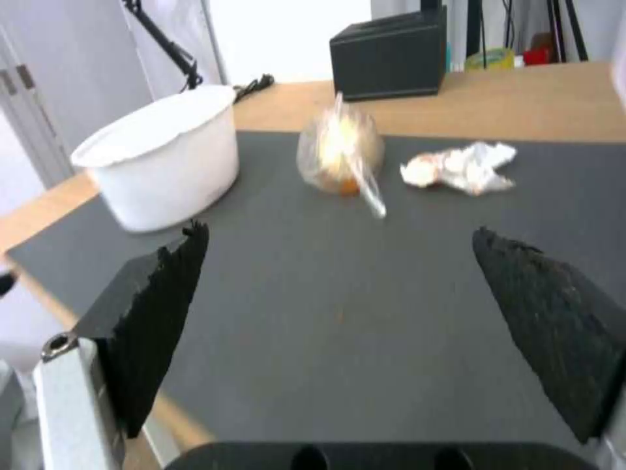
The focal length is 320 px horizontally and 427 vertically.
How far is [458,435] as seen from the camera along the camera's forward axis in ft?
0.624

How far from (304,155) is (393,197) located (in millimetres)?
126

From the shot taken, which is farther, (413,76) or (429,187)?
(413,76)

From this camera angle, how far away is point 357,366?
0.237 metres

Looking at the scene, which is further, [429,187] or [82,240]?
[82,240]

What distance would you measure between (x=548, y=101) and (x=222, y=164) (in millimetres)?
476

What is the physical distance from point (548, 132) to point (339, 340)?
0.351m

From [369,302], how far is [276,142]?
360 mm

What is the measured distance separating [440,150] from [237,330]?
1.016 feet

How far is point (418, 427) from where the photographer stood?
0.198 m

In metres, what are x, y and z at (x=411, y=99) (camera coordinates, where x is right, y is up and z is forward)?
(0.178, 0.188, 0.587)

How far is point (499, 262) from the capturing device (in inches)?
4.16

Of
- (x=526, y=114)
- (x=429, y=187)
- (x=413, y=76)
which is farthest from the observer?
(x=413, y=76)

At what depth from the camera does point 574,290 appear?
0.266 feet

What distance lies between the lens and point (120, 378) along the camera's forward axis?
72mm

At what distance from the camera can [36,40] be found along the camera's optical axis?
0.884 m

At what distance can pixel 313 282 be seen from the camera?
30.7cm

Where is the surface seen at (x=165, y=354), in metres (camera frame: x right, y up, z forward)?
(-0.043, -0.026, 0.090)

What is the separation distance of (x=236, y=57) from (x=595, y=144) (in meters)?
0.925

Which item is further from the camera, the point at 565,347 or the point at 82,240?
the point at 82,240

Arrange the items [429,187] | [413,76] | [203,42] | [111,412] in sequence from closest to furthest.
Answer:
[111,412], [429,187], [413,76], [203,42]

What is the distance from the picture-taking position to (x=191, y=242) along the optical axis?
109 mm

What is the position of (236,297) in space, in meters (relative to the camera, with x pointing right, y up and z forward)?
(-0.079, -0.047, 0.317)
